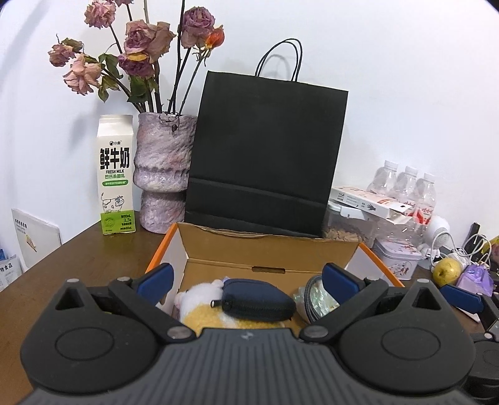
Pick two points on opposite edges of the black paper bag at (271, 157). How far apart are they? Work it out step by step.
Actual size ~ 24.9 cm
Edge pixels: (193, 144), (334, 168)
Size in the image = sqrt((334 - 193)**2 + (168 - 144)**2) = 143 px
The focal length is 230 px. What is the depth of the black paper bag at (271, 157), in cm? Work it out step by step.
Distance = focal length * actual size / size in the image = 230 * 24.9 / 143 = 40.0 cm
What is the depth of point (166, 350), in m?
0.050
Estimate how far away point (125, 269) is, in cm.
32.5
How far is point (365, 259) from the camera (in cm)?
35.9
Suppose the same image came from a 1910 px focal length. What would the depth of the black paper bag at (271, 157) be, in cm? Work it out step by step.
Distance = focal length * actual size / size in the image = 1910 * 24.9 / 143 = 332.6 cm
